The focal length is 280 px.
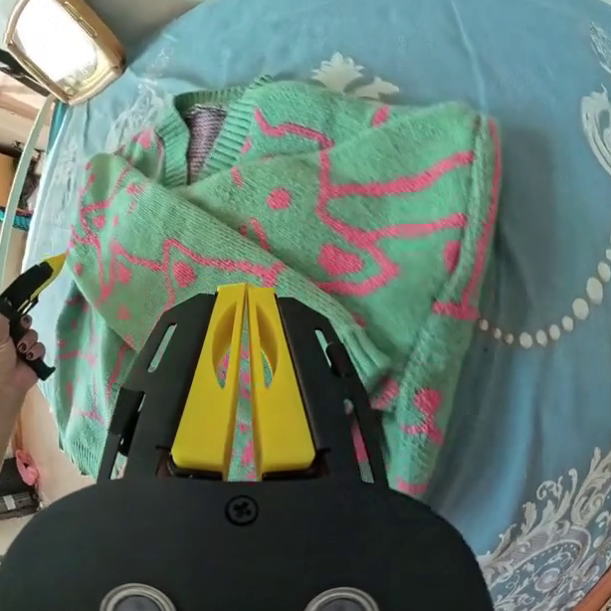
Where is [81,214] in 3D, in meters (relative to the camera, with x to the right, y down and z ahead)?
(-0.322, -0.135, 0.302)

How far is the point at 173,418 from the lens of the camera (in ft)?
0.204

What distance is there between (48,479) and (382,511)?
331.7 centimetres

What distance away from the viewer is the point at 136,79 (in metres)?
0.359

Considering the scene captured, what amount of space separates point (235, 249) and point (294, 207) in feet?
0.194

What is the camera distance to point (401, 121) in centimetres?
17.1

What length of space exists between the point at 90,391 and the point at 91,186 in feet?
1.041

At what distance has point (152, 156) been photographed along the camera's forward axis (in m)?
0.302

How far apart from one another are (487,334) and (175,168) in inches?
14.06

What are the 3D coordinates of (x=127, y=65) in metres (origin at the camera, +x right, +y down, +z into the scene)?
(-0.356, -0.534, 0.380)

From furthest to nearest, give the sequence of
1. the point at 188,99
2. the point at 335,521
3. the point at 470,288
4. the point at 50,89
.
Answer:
1. the point at 50,89
2. the point at 188,99
3. the point at 470,288
4. the point at 335,521

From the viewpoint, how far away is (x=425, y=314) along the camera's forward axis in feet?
0.534

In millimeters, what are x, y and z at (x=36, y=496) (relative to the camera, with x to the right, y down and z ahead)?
(-2936, 2342, 1727)

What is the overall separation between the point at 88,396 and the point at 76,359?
0.256 ft

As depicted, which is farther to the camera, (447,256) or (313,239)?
(313,239)

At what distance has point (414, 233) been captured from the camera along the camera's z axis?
0.175m

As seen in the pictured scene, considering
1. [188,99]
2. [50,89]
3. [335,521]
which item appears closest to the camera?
[335,521]

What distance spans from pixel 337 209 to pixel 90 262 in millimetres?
325

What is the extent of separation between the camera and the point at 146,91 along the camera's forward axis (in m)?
0.348

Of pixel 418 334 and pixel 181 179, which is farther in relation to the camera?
pixel 181 179

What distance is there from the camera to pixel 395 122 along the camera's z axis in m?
0.174

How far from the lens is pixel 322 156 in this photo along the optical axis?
0.687 feet

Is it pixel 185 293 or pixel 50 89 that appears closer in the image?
pixel 185 293
